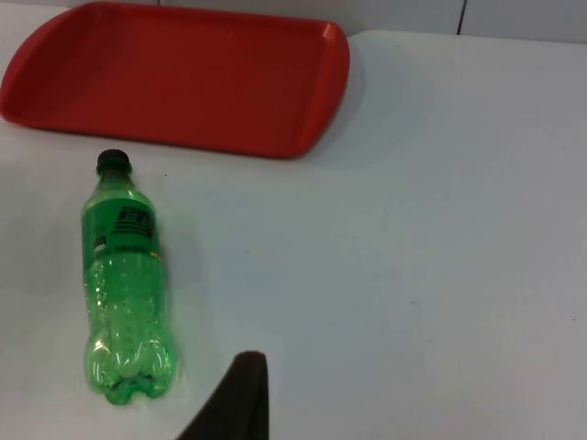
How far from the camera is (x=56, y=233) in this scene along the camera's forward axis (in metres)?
0.52

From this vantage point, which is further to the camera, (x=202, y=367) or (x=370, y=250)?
(x=370, y=250)

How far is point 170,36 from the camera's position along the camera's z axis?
0.72m

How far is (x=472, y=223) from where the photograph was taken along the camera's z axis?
1.699 feet

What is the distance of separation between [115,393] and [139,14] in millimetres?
541

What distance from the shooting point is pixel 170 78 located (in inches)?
26.11

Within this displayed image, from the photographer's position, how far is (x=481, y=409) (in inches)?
15.94

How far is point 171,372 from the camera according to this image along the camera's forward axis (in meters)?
0.40

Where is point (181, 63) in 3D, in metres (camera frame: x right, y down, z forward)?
(-0.135, -0.210, 0.682)

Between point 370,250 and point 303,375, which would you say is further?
point 370,250

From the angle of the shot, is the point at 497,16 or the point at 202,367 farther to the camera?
the point at 497,16

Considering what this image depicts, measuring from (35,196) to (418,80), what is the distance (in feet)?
1.44

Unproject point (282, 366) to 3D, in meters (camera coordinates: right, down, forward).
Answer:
(-0.008, 0.100, 0.428)

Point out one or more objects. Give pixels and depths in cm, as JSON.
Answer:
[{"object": "tray", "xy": [312, 111], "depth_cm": 61.5}]

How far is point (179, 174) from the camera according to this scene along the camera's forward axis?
1.852 feet

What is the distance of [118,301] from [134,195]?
0.352ft

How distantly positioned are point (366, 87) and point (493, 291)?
0.30 m

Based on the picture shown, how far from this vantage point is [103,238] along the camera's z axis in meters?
0.44
